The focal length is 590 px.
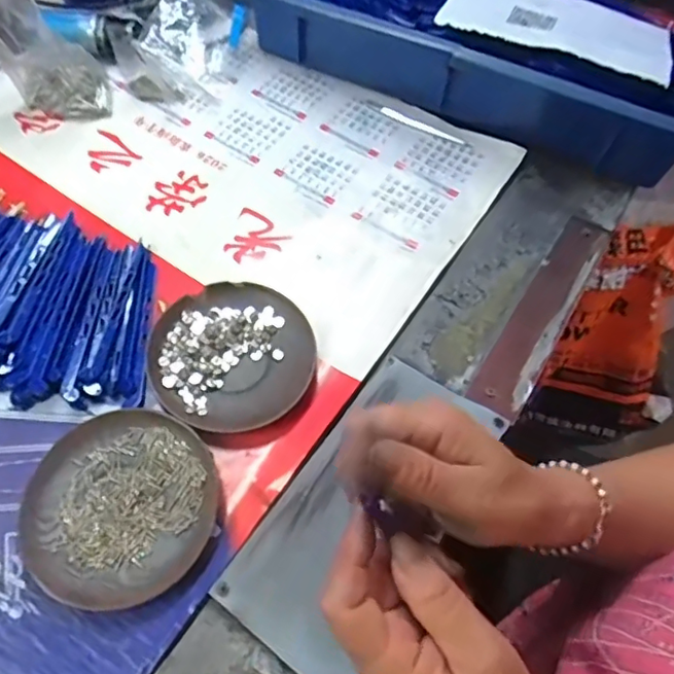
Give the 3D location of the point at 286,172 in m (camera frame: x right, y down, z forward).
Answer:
(-0.045, -0.146, 0.519)

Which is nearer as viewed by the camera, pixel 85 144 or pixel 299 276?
pixel 299 276

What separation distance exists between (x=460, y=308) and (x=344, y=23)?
270mm

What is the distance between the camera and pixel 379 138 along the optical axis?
0.549 m

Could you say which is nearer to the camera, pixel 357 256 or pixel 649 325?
pixel 357 256

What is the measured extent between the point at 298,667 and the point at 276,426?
14.1 cm

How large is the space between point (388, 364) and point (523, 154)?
0.821ft

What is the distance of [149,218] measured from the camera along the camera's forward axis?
482 millimetres

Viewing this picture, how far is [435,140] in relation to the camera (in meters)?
0.552

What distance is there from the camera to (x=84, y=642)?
0.333m

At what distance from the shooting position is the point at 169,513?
1.196 ft

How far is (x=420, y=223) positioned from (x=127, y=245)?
0.241 meters

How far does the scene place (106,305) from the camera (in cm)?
42.9

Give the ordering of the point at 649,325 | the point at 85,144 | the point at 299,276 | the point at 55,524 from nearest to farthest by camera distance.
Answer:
the point at 55,524 < the point at 299,276 < the point at 85,144 < the point at 649,325

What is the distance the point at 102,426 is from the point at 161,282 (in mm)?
127

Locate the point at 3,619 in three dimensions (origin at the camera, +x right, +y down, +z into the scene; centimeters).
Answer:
(-19.2, 16.3, 33.6)

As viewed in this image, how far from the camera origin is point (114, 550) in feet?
1.152

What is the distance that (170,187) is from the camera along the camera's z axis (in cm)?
50.0

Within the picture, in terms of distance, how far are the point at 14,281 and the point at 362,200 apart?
282mm

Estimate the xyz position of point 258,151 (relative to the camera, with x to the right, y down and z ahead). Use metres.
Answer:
(-0.071, -0.169, 0.532)

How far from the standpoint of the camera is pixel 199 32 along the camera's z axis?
1.839 feet

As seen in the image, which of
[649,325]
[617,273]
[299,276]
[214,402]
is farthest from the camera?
[649,325]

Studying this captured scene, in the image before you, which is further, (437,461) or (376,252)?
(376,252)
